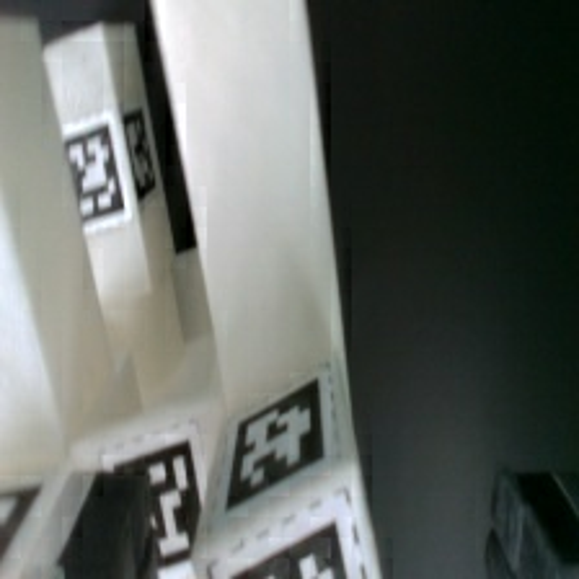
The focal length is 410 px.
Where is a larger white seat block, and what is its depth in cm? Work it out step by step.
Location: (239, 76)
Edge pixels: (193, 205), (325, 181)
Size in the image = sqrt((325 - 193)^2 + (205 - 181)^2) = 134 px
True size: about 3.3 cm
Distance from the camera = focal length * true size / size in the image = 410 * 3.3 / 134 = 10.1 cm
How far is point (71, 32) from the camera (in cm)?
18.0
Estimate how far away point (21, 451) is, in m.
0.111
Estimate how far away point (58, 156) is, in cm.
12.7
